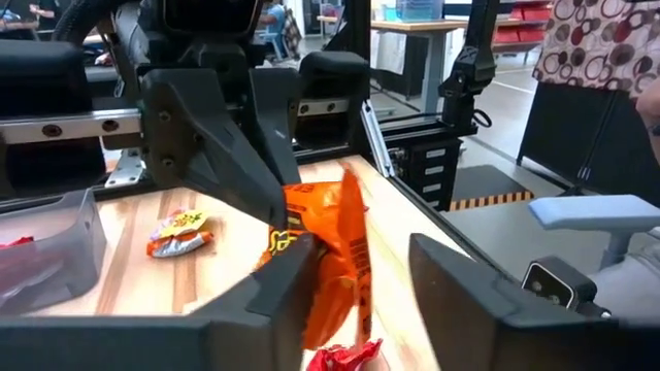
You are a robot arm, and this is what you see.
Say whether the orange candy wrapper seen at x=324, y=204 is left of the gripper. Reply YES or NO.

YES

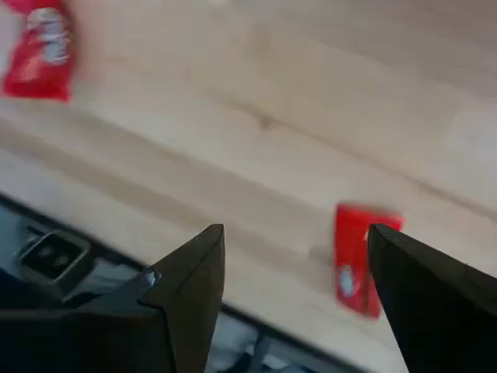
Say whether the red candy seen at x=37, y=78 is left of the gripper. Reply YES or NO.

YES

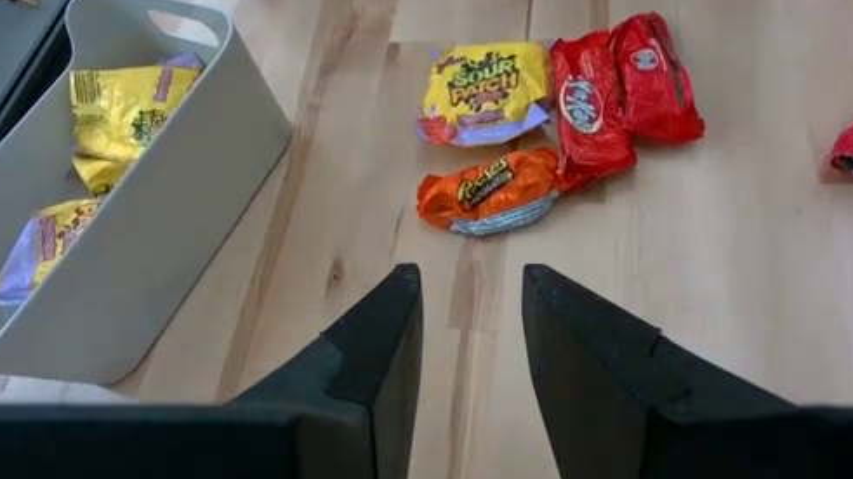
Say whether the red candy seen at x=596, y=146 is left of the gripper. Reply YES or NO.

NO

